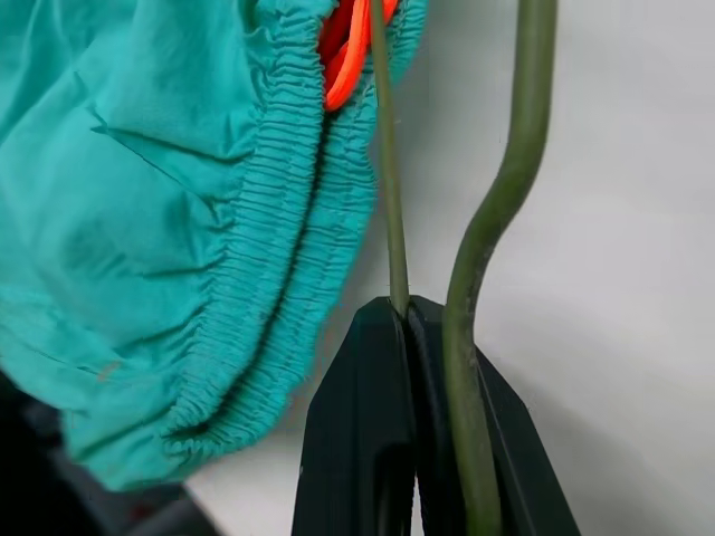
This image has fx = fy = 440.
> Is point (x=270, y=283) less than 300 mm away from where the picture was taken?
Yep.
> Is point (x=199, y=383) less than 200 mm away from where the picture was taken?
Yep.
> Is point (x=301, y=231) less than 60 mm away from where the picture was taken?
Nope.
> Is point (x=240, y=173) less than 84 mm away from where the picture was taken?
Nope.
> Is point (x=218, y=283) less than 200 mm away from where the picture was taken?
Yep.
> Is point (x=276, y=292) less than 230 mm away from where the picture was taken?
Yep.
